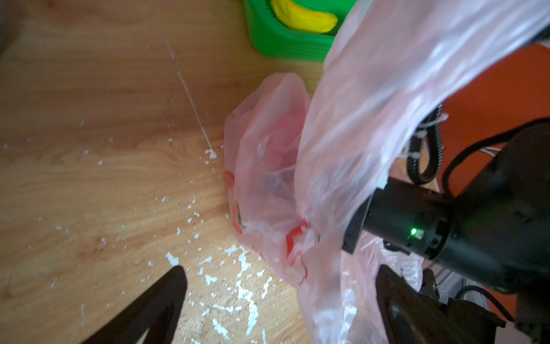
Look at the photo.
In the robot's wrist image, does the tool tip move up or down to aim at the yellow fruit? up
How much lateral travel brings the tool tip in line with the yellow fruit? 4.7 cm to the right
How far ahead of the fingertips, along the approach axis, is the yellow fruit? approximately 37.0 cm
